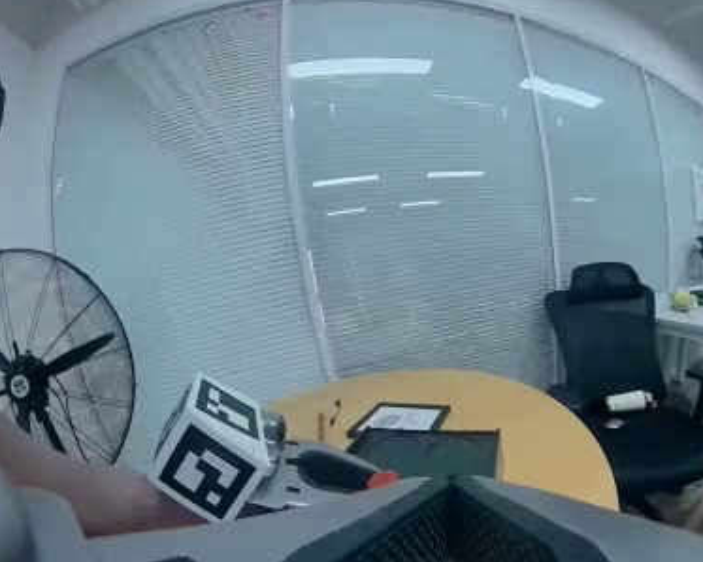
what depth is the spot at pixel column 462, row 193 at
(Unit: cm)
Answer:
Roughly 110.4 cm from the viewpoint.
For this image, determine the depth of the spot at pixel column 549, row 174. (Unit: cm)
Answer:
I'd say 111.0 cm.
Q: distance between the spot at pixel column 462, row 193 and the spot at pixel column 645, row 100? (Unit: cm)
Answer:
Close to 165.9 cm.
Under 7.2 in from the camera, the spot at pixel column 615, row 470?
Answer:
Nope.
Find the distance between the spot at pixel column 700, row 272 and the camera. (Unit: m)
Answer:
Around 1.159 m.
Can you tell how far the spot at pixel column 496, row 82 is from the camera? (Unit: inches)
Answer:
Estimated at 43.4 in.
